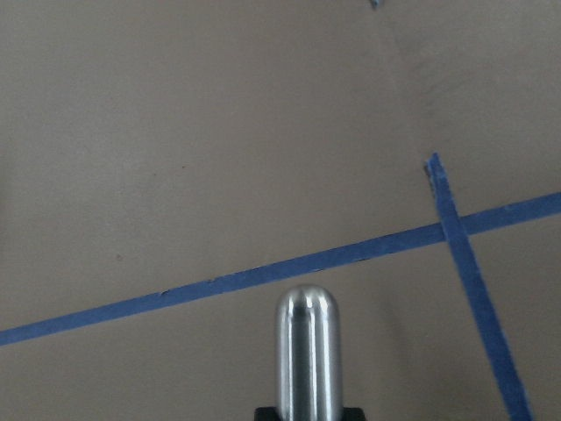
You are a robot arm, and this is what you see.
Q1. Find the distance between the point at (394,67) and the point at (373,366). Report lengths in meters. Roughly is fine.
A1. 0.16 m.

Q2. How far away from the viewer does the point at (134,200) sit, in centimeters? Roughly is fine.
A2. 27 cm.

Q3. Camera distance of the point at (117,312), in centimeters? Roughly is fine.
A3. 25 cm.

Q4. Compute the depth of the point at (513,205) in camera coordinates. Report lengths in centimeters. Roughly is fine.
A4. 19 cm.

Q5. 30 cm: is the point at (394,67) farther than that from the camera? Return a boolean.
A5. False

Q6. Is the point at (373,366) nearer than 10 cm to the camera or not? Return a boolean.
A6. False

